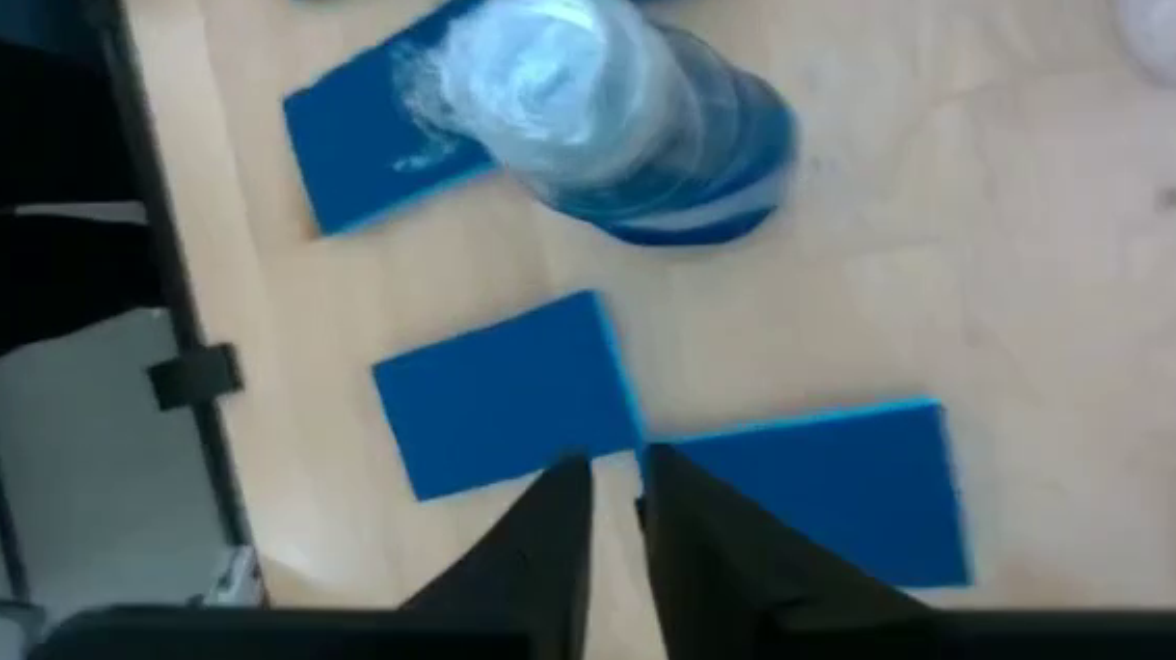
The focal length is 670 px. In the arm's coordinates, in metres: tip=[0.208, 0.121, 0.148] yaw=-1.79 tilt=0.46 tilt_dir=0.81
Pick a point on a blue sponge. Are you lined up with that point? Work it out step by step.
Blue sponge: at (508, 397)
Going straight down, the gripper lands at: (735, 358)
Error right in the picture ~ -0.085 m
Error up in the picture ~ -0.018 m
Picture right, in the arm's axes = (cos(yaw), sin(yaw)) = (cos(-1.79), sin(-1.79)) = (-0.217, -0.976)
Picture up, in the arm's axes = (-sin(yaw), cos(yaw)) = (0.976, -0.217)
Move = error right * picture right + error up * picture up = -0.085 * (-0.217, -0.976) + (-0.018) * (0.976, -0.217) = (0.001, 0.087) m
New position = tip + move = (0.208, 0.121) + (0.001, 0.087) = (0.209, 0.208) m
Length of the move = sqrt(0.001**2 + 0.087**2) = 0.087 m
Lined up (within 0.02 m)? 0.087 >= 0.02, so no
